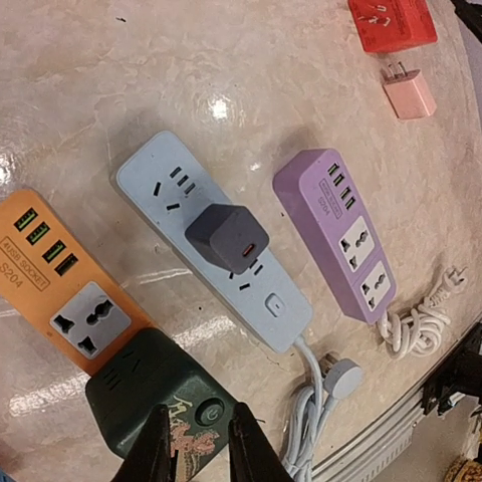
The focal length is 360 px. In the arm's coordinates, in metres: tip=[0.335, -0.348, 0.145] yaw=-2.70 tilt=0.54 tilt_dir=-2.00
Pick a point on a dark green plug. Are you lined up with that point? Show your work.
Dark green plug: at (151, 372)
Where the gripper would land: (119, 316)
Error right in the image ≈ 0.004 m
Error up in the image ≈ -0.016 m
Image right, in the arm's axes = (cos(yaw), sin(yaw)) = (cos(-2.70), sin(-2.70)) = (-0.904, -0.427)
Image up, in the arm's axes = (-sin(yaw), cos(yaw)) = (0.427, -0.904)
Move = error right * image right + error up * image up = 0.004 * (-0.904, -0.427) + (-0.016) * (0.427, -0.904) = (-0.010, 0.013) m
New position = tip + move = (0.335, -0.348) + (-0.010, 0.013) = (0.325, -0.335) m
Length of the move = sqrt((-0.010)^2 + 0.013^2) = 0.016 m
Lined up (within 0.02 m)? 0.016 < 0.02, so yes
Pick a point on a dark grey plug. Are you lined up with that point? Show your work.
Dark grey plug: at (227, 235)
Where the gripper would land: (119, 316)
Error right in the image ≈ 0.050 m
Error up in the image ≈ 0.043 m
Image right, in the arm's axes = (cos(yaw), sin(yaw)) = (cos(-2.70), sin(-2.70)) = (-0.904, -0.427)
Image up, in the arm's axes = (-sin(yaw), cos(yaw)) = (0.427, -0.904)
Move = error right * image right + error up * image up = 0.050 * (-0.904, -0.427) + 0.043 * (0.427, -0.904) = (-0.027, -0.060) m
New position = tip + move = (0.335, -0.348) + (-0.027, -0.060) = (0.308, -0.408) m
Length of the move = sqrt((-0.027)^2 + (-0.060)^2) = 0.066 m
Lined up (within 0.02 m)? 0.066 >= 0.02, so no
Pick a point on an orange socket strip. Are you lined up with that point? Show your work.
Orange socket strip: at (21, 248)
Where the gripper would land: (119, 316)
Error right in the image ≈ -0.049 m
Error up in the image ≈ 0.041 m
Image right, in the arm's axes = (cos(yaw), sin(yaw)) = (cos(-2.70), sin(-2.70)) = (-0.904, -0.427)
Image up, in the arm's axes = (-sin(yaw), cos(yaw)) = (0.427, -0.904)
Move = error right * image right + error up * image up = -0.049 * (-0.904, -0.427) + 0.041 * (0.427, -0.904) = (0.062, -0.016) m
New position = tip + move = (0.335, -0.348) + (0.062, -0.016) = (0.397, -0.364) m
Length of the move = sqrt(0.062^2 + (-0.016)^2) = 0.064 m
Lined up (within 0.02 m)? 0.064 >= 0.02, so no
